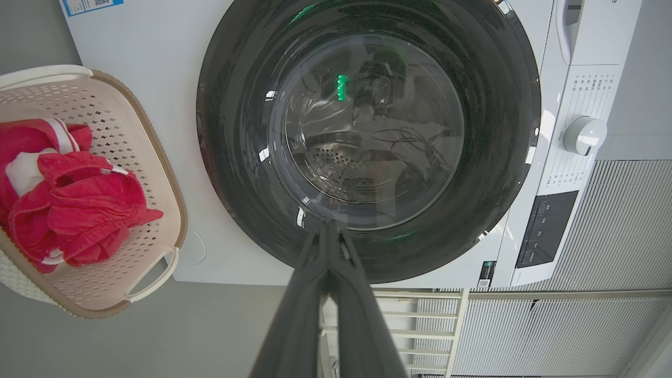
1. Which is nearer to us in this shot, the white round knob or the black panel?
The white round knob
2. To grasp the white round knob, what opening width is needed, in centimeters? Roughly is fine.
Around 4 centimeters
